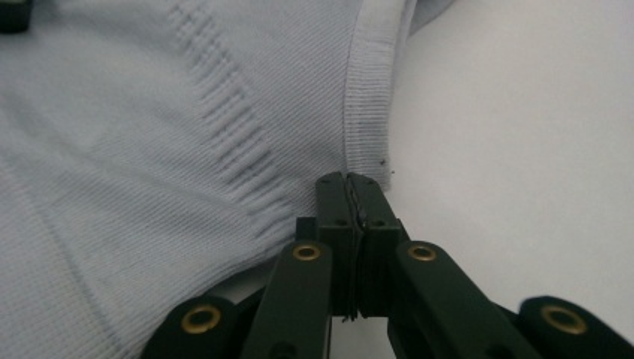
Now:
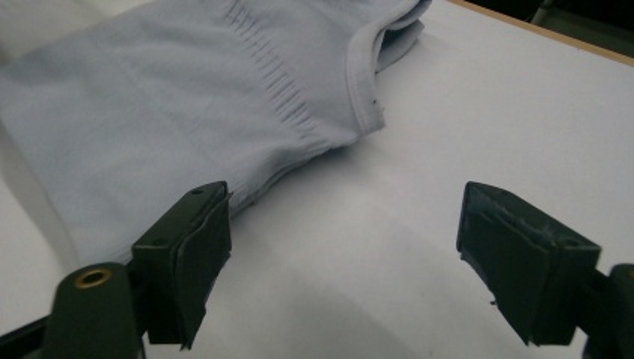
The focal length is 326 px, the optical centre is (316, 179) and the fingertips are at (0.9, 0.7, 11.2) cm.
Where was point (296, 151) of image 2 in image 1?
[246, 259]
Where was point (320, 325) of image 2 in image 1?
out of view
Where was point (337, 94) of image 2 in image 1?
[326, 137]
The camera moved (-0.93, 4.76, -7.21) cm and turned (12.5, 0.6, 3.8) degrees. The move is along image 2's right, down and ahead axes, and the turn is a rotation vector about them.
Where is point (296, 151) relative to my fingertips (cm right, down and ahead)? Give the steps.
Same point in image 1: (246, 259)
Lens distortion: small
Corrected for the turn = (246, 259) rotated by (-12.5, -0.6, -3.8) degrees = (245, 345)
Shift in y = 345 - 151 = 194 px
Pixels from centre = 345 - 179 = 166 px
Depth = (focal length × move down - pixels from centre × move ahead) / shift = (326 × 4.76 - 166 × (-7.21)) / 194 = (1551.76 - (-1196.86)) / 194 = 2748.62 / 194 = 14.2 cm
Right of the camera = (x - centre x) × depth / focal length = (296 - 316) × 14.2 / 326 = -0.9 cm
Down from the camera = (y - centre y) × depth / focal length = (151 - 179) × 14.2 / 326 = -1.2 cm
Offset = (right, down, depth) - fingertips = (-0.9, -1.2, 14.2) - (0.9, 0.7, 11.2) = (-1.8, -1.9, 3.0) cm
Is that point where the fingertips would close? no
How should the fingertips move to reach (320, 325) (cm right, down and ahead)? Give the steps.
Same point in image 1: out of view, so can't triangulate
Depth ≈ 12.0 cm
Right of the camera = (x - centre x) × depth / focal length = (320 - 316) × 12.0 / 326 = 0.1 cm
Down from the camera = (y - centre y) × depth / focal length = (325 - 179) × 12.0 / 326 = 5.4 cm
Offset = (right, down, depth) - fingertips = (0.1, 5.4, 12.0) - (0.9, 0.7, 11.2) = (-0.8, 4.7, 0.8) cm
Is that point where the fingertips would close? no
